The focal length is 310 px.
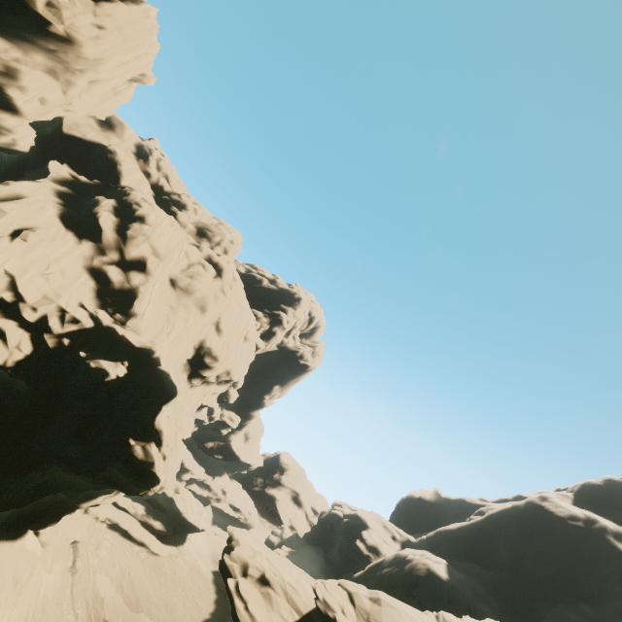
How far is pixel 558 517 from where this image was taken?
138 ft

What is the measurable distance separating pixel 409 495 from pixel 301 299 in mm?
54379

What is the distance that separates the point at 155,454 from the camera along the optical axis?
18.0 metres

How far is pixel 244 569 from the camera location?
68.1ft

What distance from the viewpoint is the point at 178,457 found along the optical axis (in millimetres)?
29234

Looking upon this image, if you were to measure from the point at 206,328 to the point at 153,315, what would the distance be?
702 centimetres

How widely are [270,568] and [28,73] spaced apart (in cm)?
4014

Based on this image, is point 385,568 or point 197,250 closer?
point 197,250

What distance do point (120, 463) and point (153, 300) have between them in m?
11.7

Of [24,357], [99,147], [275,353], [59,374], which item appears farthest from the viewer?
[275,353]

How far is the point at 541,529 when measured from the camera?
41.9m

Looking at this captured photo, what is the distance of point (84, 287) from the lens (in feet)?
71.3

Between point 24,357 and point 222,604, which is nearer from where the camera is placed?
point 24,357

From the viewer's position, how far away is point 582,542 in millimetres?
38156

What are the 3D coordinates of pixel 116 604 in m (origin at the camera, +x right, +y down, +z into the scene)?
(-20.09, 30.31, 32.06)

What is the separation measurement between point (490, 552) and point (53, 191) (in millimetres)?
66360

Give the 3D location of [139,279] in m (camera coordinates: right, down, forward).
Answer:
(-14.05, -2.59, 25.47)

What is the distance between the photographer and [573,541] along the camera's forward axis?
38.5 metres

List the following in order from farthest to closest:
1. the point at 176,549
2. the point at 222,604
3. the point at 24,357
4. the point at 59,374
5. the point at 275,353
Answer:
the point at 275,353
the point at 176,549
the point at 222,604
the point at 59,374
the point at 24,357

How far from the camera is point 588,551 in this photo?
1469 inches

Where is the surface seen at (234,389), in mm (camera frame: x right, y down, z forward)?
(-11284, 11572, 46000)

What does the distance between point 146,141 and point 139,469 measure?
57562 millimetres

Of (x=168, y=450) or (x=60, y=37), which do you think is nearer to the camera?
(x=168, y=450)
